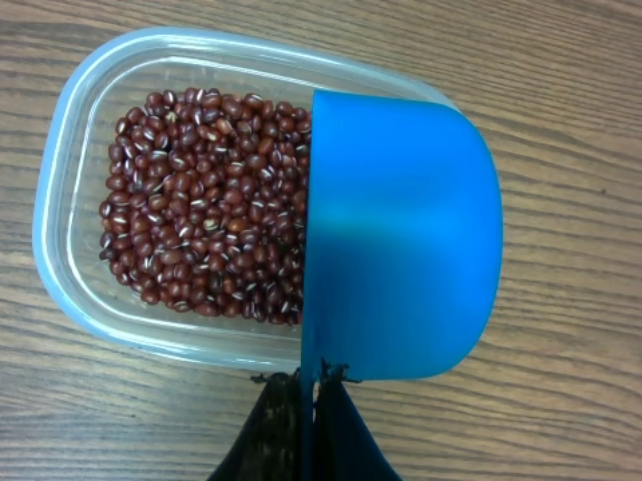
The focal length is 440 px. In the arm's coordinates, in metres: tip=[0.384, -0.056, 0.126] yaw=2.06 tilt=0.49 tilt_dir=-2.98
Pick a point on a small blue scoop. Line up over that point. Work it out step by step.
Small blue scoop: pixel (404, 202)
Going straight down, the gripper lands at: (283, 336)
Error right in the picture ≈ 0.018 m
Error up in the picture ≈ 0.042 m
Picture right, in the arm's axes = (cos(yaw), sin(yaw)) = (cos(2.06), sin(2.06)) = (-0.470, 0.883)
Picture up, in the arm's axes = (-sin(yaw), cos(yaw)) = (-0.883, -0.470)
Move = error right × picture right + error up × picture up = 0.018 × (-0.470, 0.883) + 0.042 × (-0.883, -0.470) = (-0.046, -0.004) m
New position = tip + move = (0.384, -0.056) + (-0.046, -0.004) = (0.338, -0.060) m
Length of the move = √((-0.046)² + (-0.004)²) = 0.046 m
Already lined up (within 0.02 m)? 0.046 ≥ 0.02, so no
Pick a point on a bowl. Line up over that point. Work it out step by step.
Bowl: pixel (157, 59)
Going straight down, the gripper lands at: (283, 336)
Error right in the picture ≈ -0.048 m
Error up in the picture ≈ 0.101 m
Picture right, in the arm's axes = (cos(yaw), sin(yaw)) = (cos(2.06), sin(2.06)) = (-0.470, 0.883)
Picture up, in the arm's axes = (-sin(yaw), cos(yaw)) = (-0.883, -0.470)
Move = error right × picture right + error up × picture up = -0.048 × (-0.470, 0.883) + 0.101 × (-0.883, -0.470) = (-0.067, -0.090) m
New position = tip + move = (0.384, -0.056) + (-0.067, -0.090) = (0.317, -0.146) m
Length of the move = √((-0.067)² + (-0.090)²) = 0.112 m
Already lined up (within 0.02 m)? 0.112 ≥ 0.02, so no
